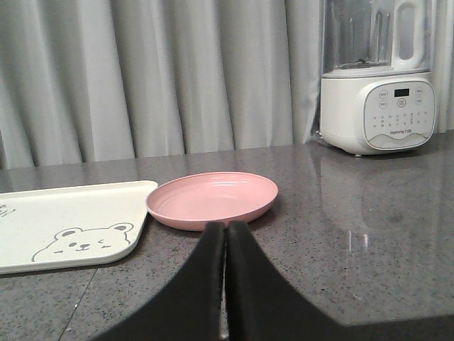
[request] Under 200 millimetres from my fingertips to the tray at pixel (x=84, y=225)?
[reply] No.
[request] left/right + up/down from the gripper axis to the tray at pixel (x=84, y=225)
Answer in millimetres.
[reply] To line the gripper up with the tray at pixel (x=84, y=225) in its own frame, it should move 199 millimetres to the left and 197 millimetres down.
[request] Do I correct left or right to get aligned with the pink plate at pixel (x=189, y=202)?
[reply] Hmm, left.
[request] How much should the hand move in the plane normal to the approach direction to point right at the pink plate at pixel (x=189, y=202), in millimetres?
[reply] It's 54 millimetres to the left and 189 millimetres down.
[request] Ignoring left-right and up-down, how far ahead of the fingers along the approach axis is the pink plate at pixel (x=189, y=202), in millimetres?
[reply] 389 millimetres along the approach axis.
